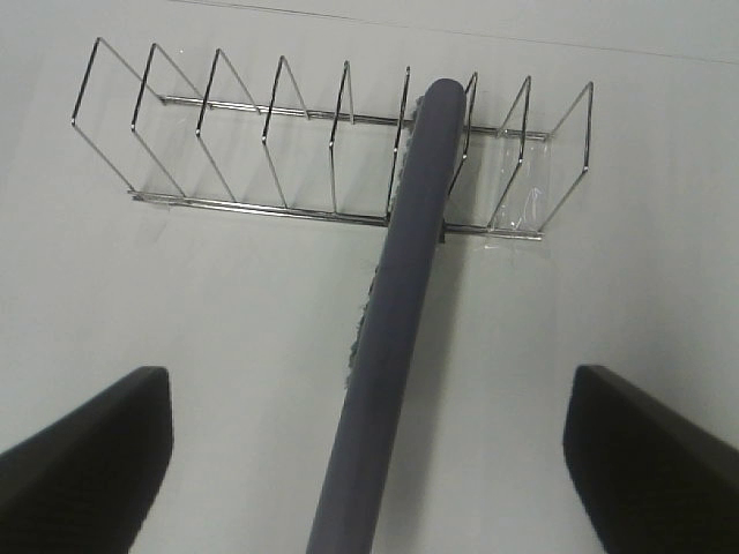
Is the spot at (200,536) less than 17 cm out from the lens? no
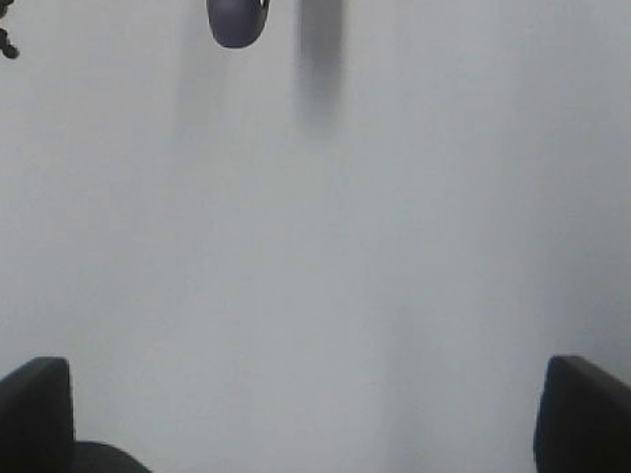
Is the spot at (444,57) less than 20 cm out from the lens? no
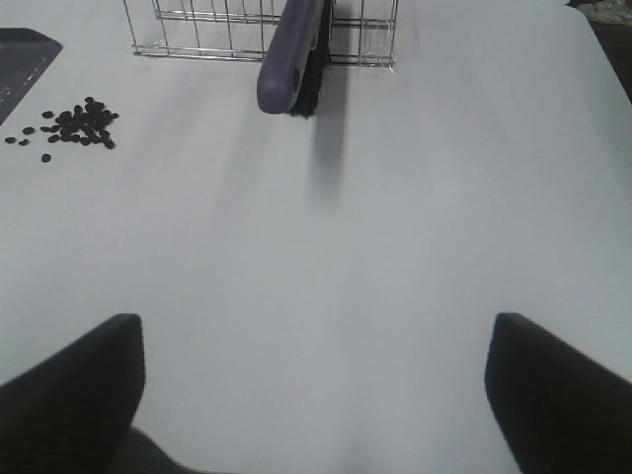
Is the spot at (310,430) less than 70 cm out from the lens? yes
